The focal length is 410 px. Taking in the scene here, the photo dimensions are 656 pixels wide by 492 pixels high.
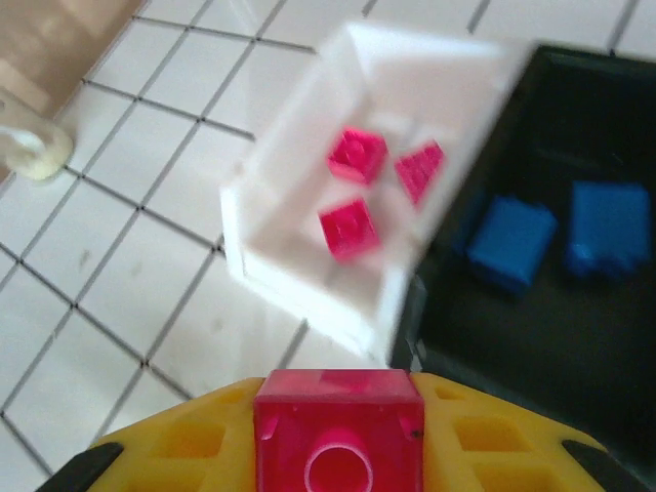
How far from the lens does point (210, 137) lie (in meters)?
0.369

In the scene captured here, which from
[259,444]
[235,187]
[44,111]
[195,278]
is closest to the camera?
[259,444]

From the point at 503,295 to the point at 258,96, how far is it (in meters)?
0.270

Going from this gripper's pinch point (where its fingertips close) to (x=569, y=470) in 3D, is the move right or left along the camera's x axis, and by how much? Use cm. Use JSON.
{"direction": "right", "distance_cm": 3.1}

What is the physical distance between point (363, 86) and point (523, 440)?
0.273 metres

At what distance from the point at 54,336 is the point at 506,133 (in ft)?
1.219

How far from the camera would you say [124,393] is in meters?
0.297

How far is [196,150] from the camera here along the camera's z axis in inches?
14.50

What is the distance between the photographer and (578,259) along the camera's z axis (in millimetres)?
209

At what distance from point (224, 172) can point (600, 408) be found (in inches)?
11.99

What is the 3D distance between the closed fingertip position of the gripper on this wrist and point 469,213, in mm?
127

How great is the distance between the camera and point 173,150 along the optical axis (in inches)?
14.89

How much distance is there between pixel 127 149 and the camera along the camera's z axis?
0.401 meters

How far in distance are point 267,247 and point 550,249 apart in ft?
0.583

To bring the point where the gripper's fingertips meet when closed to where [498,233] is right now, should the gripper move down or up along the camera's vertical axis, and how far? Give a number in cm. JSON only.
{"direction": "up", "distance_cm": 4.4}

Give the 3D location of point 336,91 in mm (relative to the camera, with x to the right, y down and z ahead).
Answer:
(6, -108, 275)

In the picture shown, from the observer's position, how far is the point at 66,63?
1.685 ft

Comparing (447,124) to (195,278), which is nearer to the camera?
(447,124)

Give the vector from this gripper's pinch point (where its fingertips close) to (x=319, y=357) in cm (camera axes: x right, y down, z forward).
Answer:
(-0.7, 3.4, 16.8)

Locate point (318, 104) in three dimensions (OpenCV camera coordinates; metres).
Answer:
(-0.006, -0.096, 0.267)

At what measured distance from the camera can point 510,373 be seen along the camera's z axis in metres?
0.220

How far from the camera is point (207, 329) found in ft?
0.967

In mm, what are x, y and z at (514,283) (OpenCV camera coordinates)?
(102, 18, 220)

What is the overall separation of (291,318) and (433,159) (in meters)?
0.141

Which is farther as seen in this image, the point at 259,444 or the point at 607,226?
the point at 607,226

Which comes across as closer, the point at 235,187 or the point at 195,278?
the point at 235,187

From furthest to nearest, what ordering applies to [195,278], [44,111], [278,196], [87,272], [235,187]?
[44,111] > [87,272] > [195,278] > [278,196] > [235,187]
